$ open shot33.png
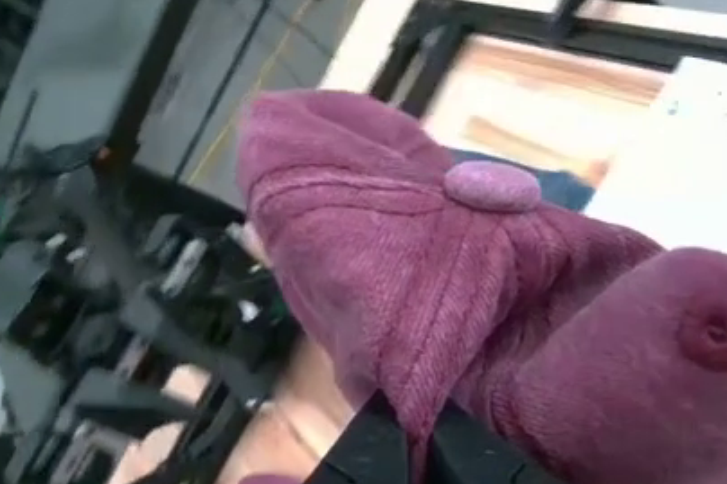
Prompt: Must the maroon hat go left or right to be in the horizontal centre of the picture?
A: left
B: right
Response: A

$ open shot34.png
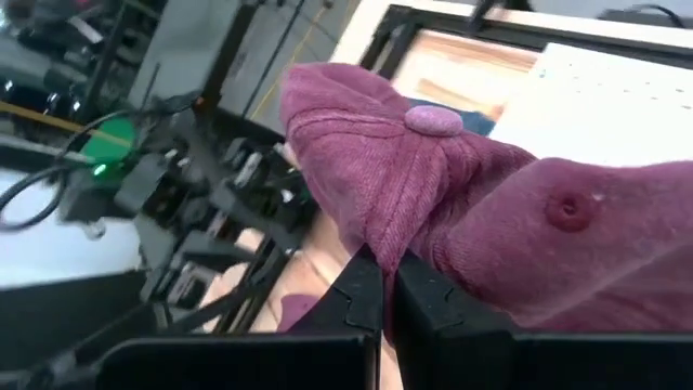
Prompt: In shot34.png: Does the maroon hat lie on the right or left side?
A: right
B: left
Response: A

